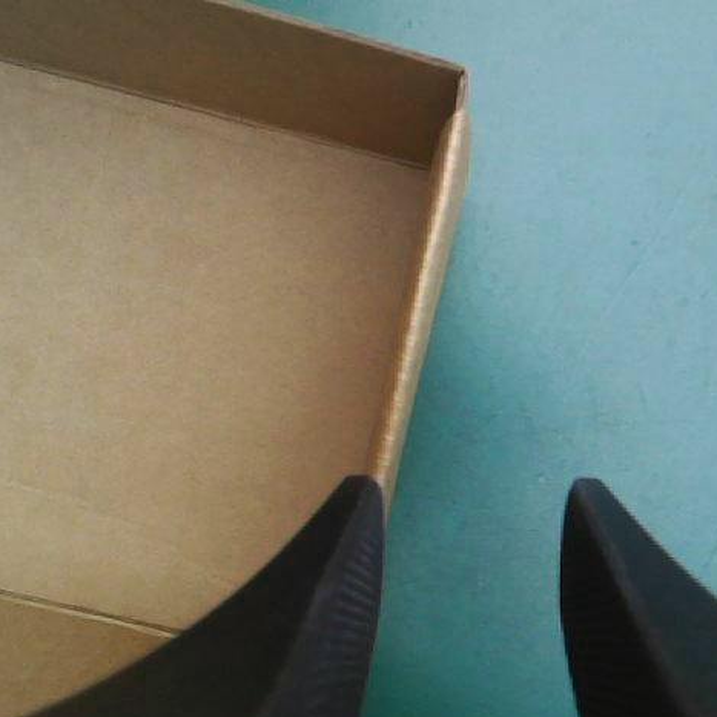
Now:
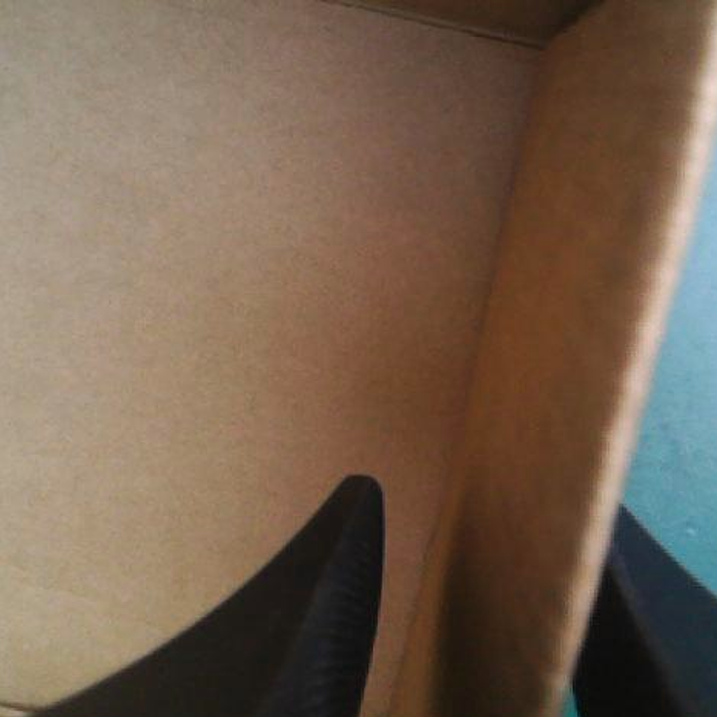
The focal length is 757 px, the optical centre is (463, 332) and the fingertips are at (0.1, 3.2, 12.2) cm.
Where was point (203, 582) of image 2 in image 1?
[209, 510]
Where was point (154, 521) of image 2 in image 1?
[179, 464]
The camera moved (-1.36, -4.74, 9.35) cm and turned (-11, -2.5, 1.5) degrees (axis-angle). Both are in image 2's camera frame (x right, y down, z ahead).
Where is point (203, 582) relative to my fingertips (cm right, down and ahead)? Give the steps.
In image 1: (209, 510)
Lens distortion: small
Corrected for the turn = (209, 510) rotated by (11, 2.5, -1.5) degrees = (254, 366)
Disparity in y = 366 - 582 = -216 px
Pixels from centre = 366 - 332 = 34 px
Depth = (focal length * move down - pixels from centre * move ahead) / disparity = (757 * (-4.74) - 34 * 9.35) / (-216) = (-3588.18 - 317.9) / (-216) = -3906.08 / (-216) = 18.1 cm
Right of the camera = (x - centre x) * depth / focal length = (203 - 463) * 18.1 / 757 = -6.2 cm
Down from the camera = (y - centre y) * depth / focal length = (582 - 332) * 18.1 / 757 = 6.0 cm
From the fingertips = (right, down, depth) - fingertips = (-6.2, 6.0, 18.1) - (0.1, 3.2, 12.2) = (-6.3, 2.8, 5.9) cm
Between the fingers? no
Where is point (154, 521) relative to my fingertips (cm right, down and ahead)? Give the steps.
In image 1: (179, 464)
Lens distortion: small
Corrected for the turn = (179, 464) rotated by (11, 2.5, -1.5) degrees = (222, 323)
Disparity in y = 323 - 521 = -198 px
Pixels from centre = 323 - 332 = -9 px
Depth = (focal length * move down - pixels from centre * move ahead) / disparity = (757 * (-4.74) - (-9) * 9.35) / (-198) = (-3588.18 - (-84.15)) / (-198) = -3504.03 / (-198) = 17.7 cm
Right of the camera = (x - centre x) * depth / focal length = (154 - 463) * 17.7 / 757 = -7.2 cm
Down from the camera = (y - centre y) * depth / focal length = (521 - 332) * 17.7 / 757 = 4.4 cm
From the fingertips = (right, down, depth) - fingertips = (-7.2, 4.4, 17.7) - (0.1, 3.2, 12.2) = (-7.3, 1.2, 5.5) cm
Between the fingers? no
